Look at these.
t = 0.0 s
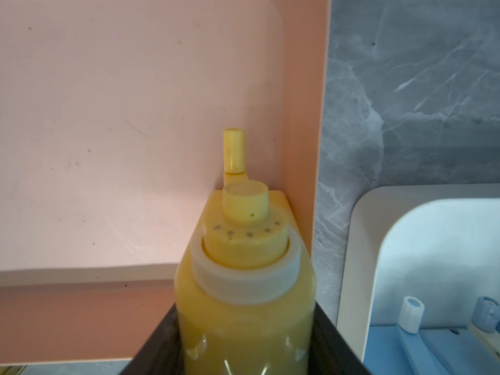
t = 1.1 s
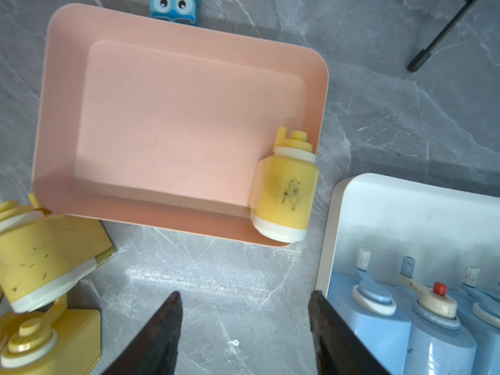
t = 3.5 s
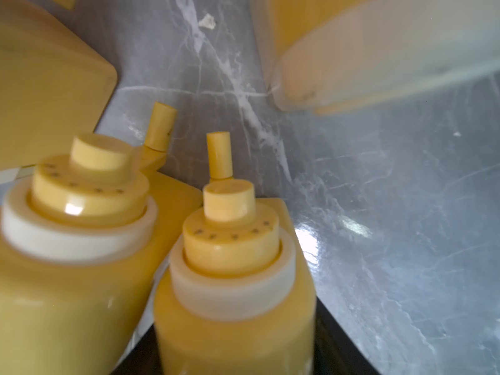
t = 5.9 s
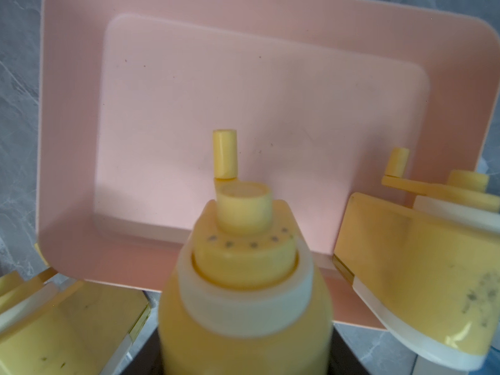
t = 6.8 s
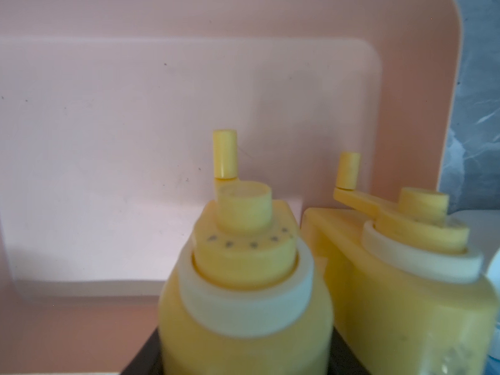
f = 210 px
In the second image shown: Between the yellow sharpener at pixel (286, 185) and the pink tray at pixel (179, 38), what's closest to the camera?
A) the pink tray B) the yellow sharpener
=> B) the yellow sharpener
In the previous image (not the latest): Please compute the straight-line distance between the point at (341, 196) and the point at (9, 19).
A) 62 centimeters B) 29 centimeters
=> B) 29 centimeters
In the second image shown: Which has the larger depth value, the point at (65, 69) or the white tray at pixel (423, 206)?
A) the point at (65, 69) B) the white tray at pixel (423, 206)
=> B) the white tray at pixel (423, 206)
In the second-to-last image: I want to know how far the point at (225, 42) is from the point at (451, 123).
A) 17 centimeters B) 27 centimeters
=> A) 17 centimeters
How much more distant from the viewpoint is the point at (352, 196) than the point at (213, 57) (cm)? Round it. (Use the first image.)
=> 3 centimeters
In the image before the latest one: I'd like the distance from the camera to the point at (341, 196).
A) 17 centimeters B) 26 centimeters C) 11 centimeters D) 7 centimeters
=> A) 17 centimeters
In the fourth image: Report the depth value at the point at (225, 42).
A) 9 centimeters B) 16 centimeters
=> B) 16 centimeters
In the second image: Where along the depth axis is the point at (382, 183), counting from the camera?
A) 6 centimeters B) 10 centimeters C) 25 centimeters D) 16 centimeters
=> C) 25 centimeters
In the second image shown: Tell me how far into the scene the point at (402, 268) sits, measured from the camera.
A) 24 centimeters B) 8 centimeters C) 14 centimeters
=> A) 24 centimeters
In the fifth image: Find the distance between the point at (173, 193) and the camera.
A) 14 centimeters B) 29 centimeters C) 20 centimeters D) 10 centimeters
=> A) 14 centimeters
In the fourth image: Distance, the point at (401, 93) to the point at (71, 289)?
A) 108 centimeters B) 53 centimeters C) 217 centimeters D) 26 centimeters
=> D) 26 centimeters
